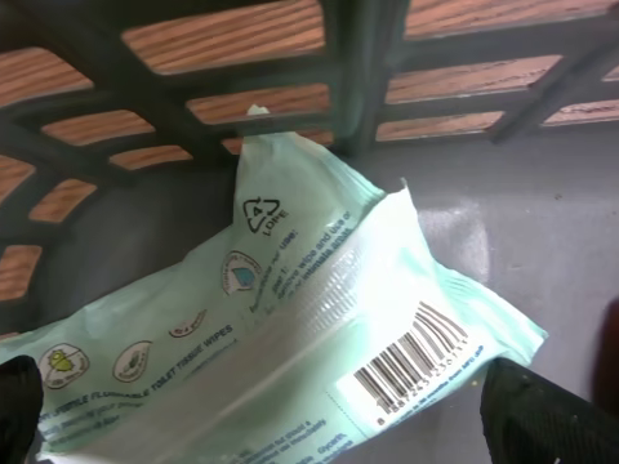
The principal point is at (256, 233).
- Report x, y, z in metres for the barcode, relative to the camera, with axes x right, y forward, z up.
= (0.029, 0.085, -0.029)
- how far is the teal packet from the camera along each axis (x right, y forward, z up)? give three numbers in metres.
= (0.022, 0.086, -0.020)
